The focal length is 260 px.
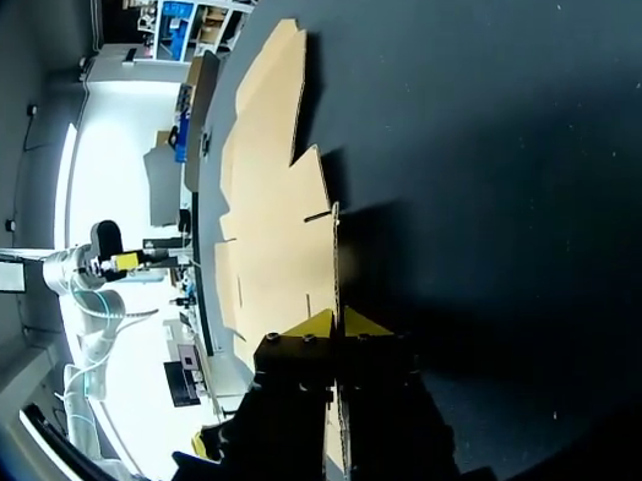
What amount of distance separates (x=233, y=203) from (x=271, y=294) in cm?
16.5

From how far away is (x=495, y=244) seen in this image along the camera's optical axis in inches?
2.69

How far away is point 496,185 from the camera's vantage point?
0.066 metres

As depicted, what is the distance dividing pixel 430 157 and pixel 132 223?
3.516 meters

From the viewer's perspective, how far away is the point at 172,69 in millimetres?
2514

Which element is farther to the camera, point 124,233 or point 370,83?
point 124,233

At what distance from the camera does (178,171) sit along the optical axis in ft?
8.509

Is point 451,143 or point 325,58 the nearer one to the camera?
point 451,143

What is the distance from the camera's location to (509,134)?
0.060 meters

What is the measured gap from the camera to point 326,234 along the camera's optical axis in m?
0.140

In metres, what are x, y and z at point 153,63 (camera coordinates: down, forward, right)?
(-2.346, 2.356, -2.385)

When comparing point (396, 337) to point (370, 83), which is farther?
point (370, 83)

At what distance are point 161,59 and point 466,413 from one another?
403.0cm

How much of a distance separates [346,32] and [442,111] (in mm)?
98

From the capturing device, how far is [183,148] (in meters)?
1.937

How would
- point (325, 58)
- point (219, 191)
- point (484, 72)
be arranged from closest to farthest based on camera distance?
point (484, 72) → point (325, 58) → point (219, 191)

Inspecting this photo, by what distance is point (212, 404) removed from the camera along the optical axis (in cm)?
248.2

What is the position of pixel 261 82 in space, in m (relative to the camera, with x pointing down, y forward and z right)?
(-0.174, 0.245, -0.070)

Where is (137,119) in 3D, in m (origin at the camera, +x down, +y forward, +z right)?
(-1.562, 2.573, -2.544)

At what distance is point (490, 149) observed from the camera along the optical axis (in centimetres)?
6.6

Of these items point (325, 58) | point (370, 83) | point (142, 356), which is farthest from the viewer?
point (142, 356)

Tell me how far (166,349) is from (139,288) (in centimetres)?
85.3

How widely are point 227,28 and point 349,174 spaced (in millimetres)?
3709
